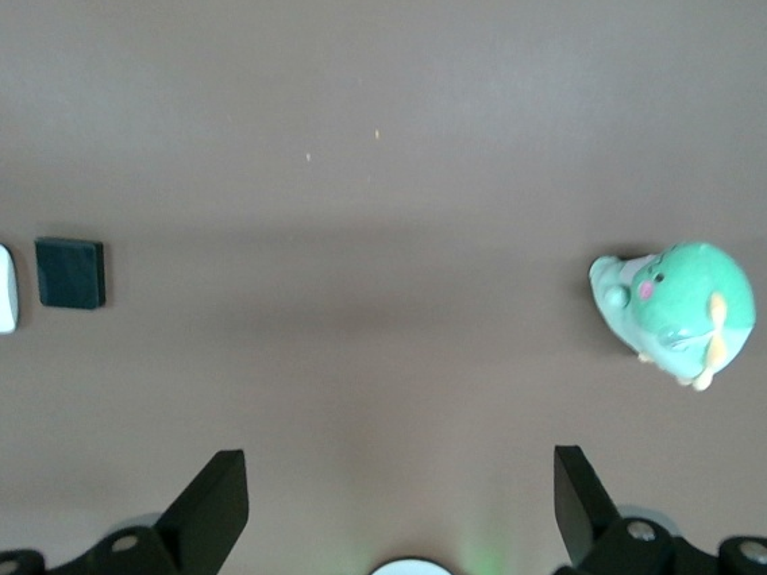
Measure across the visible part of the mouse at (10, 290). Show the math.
Actual span: about 10.3 cm
Endpoints: (10, 250), (10, 332)
Span in the image = 332 - 250 = 82 px
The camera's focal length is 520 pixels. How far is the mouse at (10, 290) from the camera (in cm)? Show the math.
Depth = focal length * actual span / span in the image = 520 * 10.3 / 82 = 65.3 cm
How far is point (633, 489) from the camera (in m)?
0.676
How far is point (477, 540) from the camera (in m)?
0.701
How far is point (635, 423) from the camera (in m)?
0.655
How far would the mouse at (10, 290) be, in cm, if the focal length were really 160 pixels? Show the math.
Depth = focal length * actual span / span in the image = 160 * 10.3 / 82 = 20.1 cm
